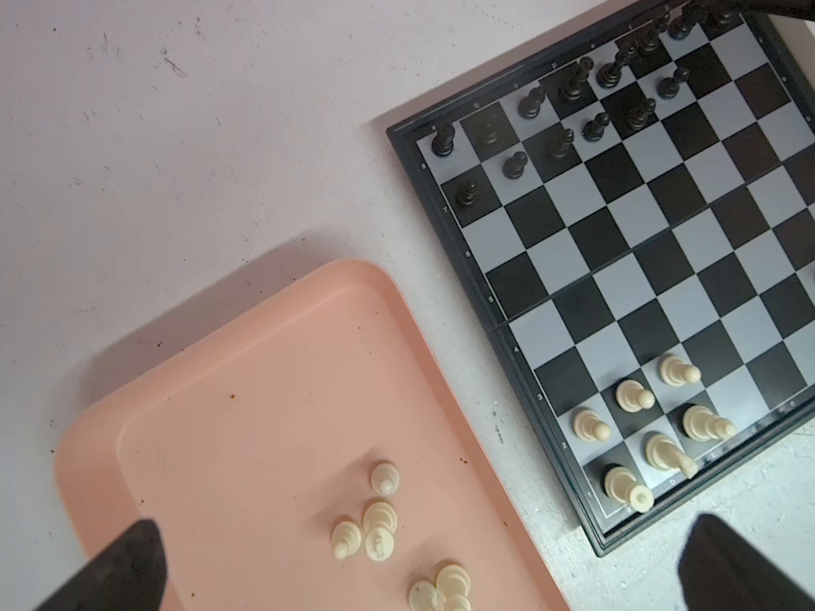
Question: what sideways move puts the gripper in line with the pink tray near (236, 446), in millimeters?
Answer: left 99 millimetres

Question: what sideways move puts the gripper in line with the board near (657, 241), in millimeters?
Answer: right 143 millimetres

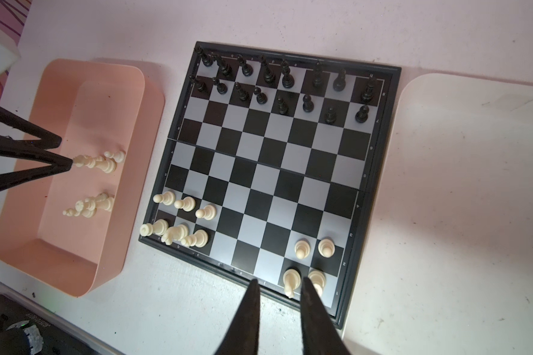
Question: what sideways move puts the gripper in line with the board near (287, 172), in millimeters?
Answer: right 12 millimetres

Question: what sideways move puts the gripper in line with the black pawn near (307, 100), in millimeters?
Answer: right 33 millimetres

